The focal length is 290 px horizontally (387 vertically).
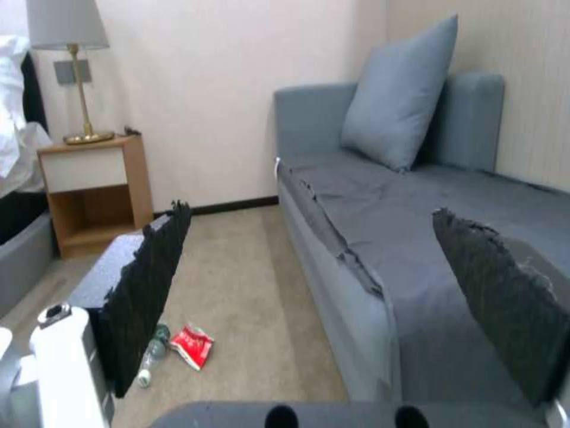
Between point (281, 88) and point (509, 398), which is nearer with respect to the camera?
point (509, 398)

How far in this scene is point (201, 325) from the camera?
1042 mm

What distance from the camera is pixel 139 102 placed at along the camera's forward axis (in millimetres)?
1740

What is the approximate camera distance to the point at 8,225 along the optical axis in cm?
123.2

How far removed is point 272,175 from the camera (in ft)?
6.46

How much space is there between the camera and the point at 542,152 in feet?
3.23

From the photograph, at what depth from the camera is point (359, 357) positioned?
0.64m

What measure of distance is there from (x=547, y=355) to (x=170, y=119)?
1.95m

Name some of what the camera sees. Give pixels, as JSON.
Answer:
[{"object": "bottle", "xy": [148, 356]}]

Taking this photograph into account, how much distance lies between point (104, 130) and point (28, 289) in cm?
79.4

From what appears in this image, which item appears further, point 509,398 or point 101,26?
point 101,26

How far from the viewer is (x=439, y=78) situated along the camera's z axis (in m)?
1.15

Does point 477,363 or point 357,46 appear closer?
point 477,363

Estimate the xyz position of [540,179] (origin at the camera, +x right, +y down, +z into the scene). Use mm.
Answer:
(878, -93, 995)

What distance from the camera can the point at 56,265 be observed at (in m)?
1.45

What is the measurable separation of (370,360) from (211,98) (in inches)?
62.56

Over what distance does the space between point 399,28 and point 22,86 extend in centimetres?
210.1

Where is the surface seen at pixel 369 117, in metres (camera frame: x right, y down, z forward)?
(0.405, -0.355, 1.405)
